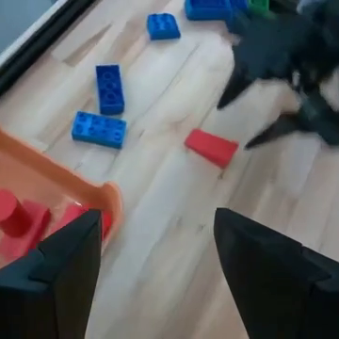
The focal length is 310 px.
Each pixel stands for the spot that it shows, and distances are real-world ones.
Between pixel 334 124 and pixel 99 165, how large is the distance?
24.8cm

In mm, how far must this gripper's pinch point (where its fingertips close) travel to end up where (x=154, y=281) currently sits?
252

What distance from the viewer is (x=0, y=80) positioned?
36.7cm

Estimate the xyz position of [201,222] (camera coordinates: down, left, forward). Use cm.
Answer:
(6.4, -3.6, 37.7)

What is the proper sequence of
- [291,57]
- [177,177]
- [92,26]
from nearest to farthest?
[291,57] < [177,177] < [92,26]

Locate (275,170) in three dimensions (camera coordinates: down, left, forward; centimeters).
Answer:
(0.1, -13.9, 42.9)

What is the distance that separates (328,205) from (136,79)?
30.9cm

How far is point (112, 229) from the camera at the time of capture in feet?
0.910

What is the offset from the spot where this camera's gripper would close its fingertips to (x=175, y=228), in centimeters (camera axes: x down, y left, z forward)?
(5.0, -1.1, 25.7)

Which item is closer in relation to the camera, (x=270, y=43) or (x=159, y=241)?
(x=270, y=43)

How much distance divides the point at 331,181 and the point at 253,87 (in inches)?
6.63

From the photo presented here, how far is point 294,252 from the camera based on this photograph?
0.251 ft

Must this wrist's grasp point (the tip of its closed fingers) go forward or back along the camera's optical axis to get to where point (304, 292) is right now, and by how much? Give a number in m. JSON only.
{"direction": "back", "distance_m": 0.048}

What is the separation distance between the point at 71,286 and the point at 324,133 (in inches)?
10.68

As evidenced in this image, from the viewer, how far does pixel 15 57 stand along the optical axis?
38.3 centimetres

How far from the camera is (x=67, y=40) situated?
43.0cm

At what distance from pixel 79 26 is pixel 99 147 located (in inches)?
7.92

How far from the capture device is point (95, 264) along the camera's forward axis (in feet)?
0.312

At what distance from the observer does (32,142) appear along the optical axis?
36.4 centimetres

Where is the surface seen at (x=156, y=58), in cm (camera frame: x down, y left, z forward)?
(-16.4, 2.0, 45.4)

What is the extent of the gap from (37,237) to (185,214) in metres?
0.174

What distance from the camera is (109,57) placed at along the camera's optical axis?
0.436m

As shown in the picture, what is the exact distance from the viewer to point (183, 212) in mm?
377

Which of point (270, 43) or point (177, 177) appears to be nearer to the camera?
point (270, 43)

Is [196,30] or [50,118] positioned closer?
[50,118]

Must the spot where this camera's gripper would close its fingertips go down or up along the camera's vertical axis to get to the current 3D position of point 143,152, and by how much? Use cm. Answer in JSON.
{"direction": "up", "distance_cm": 4.2}

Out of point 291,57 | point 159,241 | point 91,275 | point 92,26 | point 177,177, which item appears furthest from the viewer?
point 92,26
